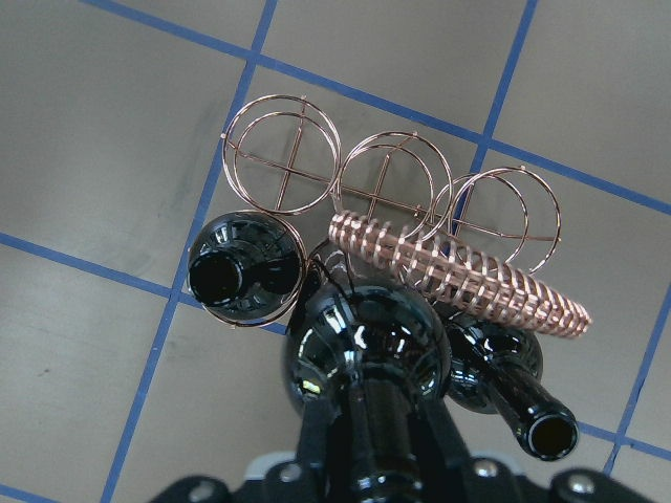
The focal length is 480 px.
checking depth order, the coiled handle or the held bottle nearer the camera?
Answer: the coiled handle
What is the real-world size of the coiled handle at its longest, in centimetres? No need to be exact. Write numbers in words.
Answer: nine centimetres
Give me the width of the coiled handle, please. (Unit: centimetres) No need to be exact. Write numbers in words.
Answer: two centimetres
